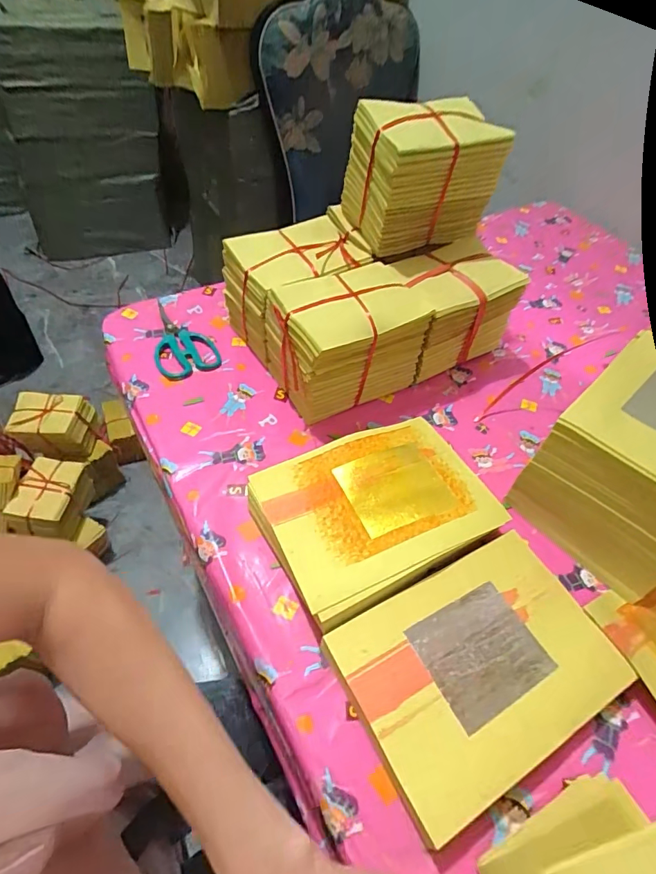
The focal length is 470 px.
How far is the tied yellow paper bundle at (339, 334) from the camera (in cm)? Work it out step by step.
Edges: (266, 318), (432, 318)
Physical size ≈ 21.0 cm
Size in pixels = 432 − 266 = 166 px
Depth = focal length × physical size / size in pixels = 470 × 21.0 / 166 = 59.5 cm
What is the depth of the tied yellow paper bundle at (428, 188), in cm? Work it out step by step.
Edges: (344, 176), (500, 175)
Physical size ≈ 20.2 cm
Size in pixels = √((500 − 344)² + (176 − 175)²) = 156 px
Depth = focal length × physical size / size in pixels = 470 × 20.2 / 156 = 60.9 cm
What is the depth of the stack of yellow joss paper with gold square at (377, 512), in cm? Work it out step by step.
Edges: (278, 561), (459, 457)
Physical size ≈ 22.1 cm
Size in pixels = √((459 − 278)² + (561 − 457)²) = 209 px
Depth = focal length × physical size / size in pixels = 470 × 22.1 / 209 = 49.7 cm
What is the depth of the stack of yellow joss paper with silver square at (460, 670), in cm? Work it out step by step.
Edges: (377, 751), (566, 589)
Physical size ≈ 21.9 cm
Size in pixels = √((566 − 377)² + (751 − 589)²) = 249 px
Depth = focal length × physical size / size in pixels = 470 × 21.9 / 249 = 41.3 cm
